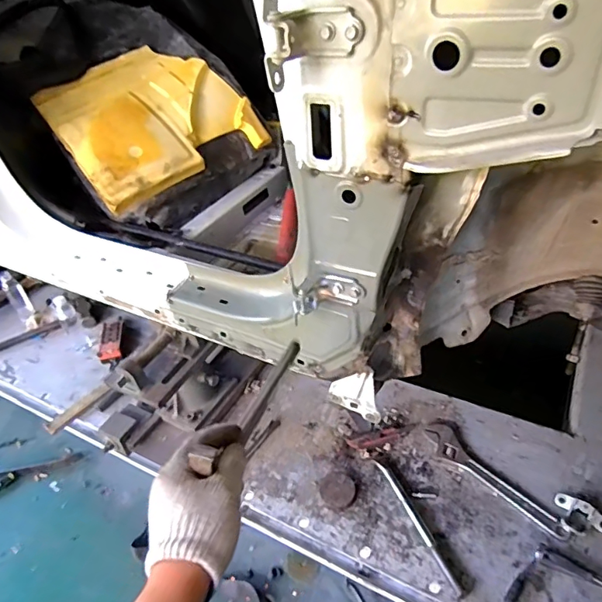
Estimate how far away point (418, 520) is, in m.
1.03
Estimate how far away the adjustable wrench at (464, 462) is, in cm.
110.0
